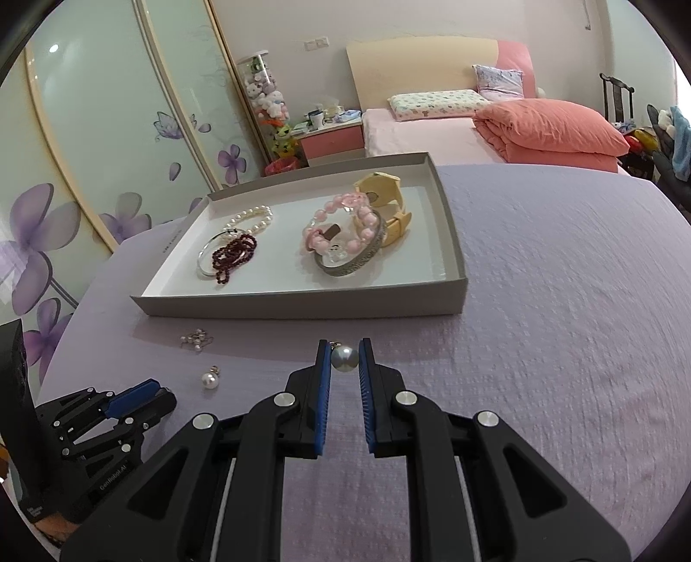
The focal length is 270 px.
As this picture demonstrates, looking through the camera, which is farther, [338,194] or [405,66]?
[405,66]

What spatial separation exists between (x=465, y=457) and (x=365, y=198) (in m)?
0.202

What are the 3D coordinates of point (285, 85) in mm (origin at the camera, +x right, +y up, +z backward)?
(-464, 1511, -1625)

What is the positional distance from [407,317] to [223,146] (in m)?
1.769

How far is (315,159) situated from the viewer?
1773mm

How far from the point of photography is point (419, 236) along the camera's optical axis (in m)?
0.226

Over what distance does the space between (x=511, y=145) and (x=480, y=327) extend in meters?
1.057

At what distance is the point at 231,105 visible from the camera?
1526mm

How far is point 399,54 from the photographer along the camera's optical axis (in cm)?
135.8

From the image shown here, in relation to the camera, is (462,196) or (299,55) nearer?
(462,196)

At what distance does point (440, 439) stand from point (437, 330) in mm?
111

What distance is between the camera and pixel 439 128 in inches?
47.82

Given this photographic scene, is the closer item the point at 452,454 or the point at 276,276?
the point at 452,454

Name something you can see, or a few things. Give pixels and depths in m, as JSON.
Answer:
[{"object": "grey pearl pendant", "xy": [344, 358], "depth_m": 0.123}, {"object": "grey tray", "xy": [302, 304], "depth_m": 0.175}]

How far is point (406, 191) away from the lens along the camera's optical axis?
0.282m

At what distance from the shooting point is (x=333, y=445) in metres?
0.129

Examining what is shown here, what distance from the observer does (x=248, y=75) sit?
142.1 centimetres

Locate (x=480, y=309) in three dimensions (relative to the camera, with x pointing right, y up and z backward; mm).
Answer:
(92, -20, -165)
